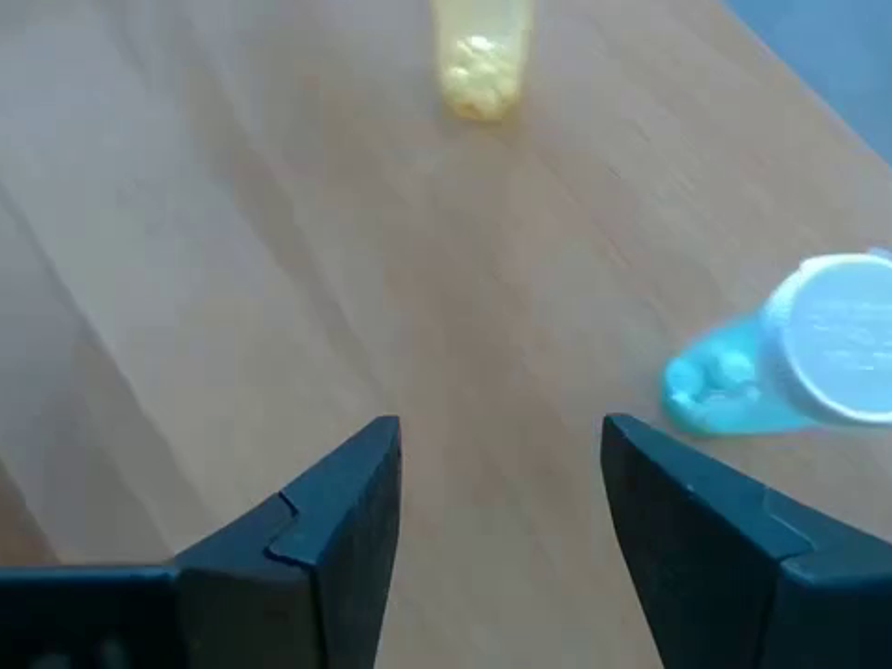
To keep a napkin apart from the cap at pixel (x=861, y=346), which side of the photo, left or right, should it be placed on?
[a] left [b] right
-> a
If the yellow bottle at pixel (x=482, y=26) should be pushed toward the cap at pixel (x=861, y=346), do the fingers go on its left or right side in the camera image?
[a] right [b] left
-> b
Assuming identical actual sizes, which would cover fewer pixels: the yellow bottle at pixel (x=482, y=26) or the cap at pixel (x=861, y=346)?
[a] the yellow bottle [b] the cap
-> a
Trimming the image upward from its lower edge, which of the cap at pixel (x=861, y=346) or the yellow bottle at pixel (x=482, y=26) is the first to be trimmed off?
[a] the cap [b] the yellow bottle
-> a
Suppose a radar at the camera lens pinged once. Would the echo off the yellow bottle at pixel (x=482, y=26) arrive before the echo off the cap at pixel (x=861, y=346)?
[a] no [b] yes
-> a
